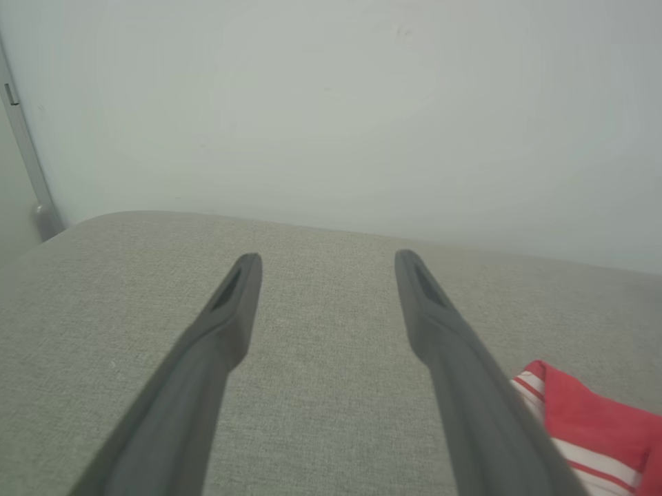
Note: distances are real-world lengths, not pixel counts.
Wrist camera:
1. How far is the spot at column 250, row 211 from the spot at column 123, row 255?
Approximately 12.4 inches.
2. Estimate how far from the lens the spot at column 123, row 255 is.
14.7 inches from the camera.
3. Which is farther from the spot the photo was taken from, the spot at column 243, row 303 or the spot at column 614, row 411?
The spot at column 614, row 411 is the farther one.
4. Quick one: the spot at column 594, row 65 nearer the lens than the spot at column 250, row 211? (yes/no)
yes
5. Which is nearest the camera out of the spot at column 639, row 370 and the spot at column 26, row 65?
The spot at column 639, row 370 is in front.
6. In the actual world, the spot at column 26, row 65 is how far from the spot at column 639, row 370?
Best guess: 37.6 inches.
